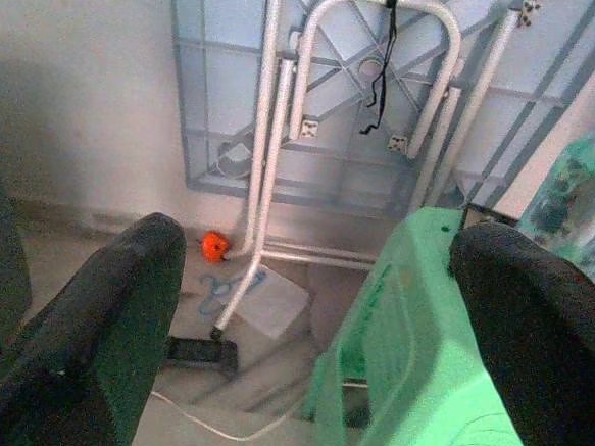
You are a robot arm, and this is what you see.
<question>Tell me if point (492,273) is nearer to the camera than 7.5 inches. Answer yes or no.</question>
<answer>yes</answer>
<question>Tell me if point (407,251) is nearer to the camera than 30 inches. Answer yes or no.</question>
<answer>yes</answer>
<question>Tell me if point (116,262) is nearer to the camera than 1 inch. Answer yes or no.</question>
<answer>no</answer>
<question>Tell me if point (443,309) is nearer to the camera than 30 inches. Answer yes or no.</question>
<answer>yes</answer>
